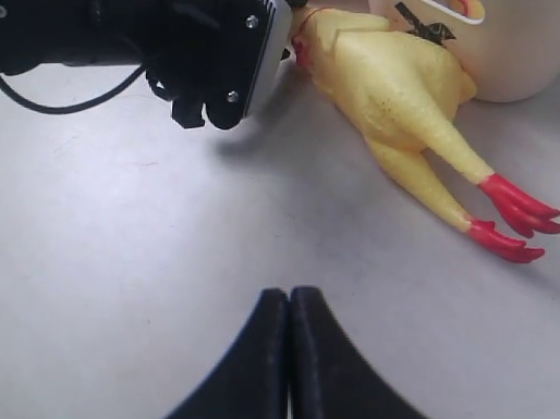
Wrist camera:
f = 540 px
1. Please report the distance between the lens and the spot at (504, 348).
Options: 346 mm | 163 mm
346 mm
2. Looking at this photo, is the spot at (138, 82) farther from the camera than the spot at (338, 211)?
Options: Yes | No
Yes
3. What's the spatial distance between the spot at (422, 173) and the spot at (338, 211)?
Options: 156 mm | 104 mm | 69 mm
69 mm
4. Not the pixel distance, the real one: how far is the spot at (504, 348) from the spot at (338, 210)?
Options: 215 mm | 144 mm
144 mm
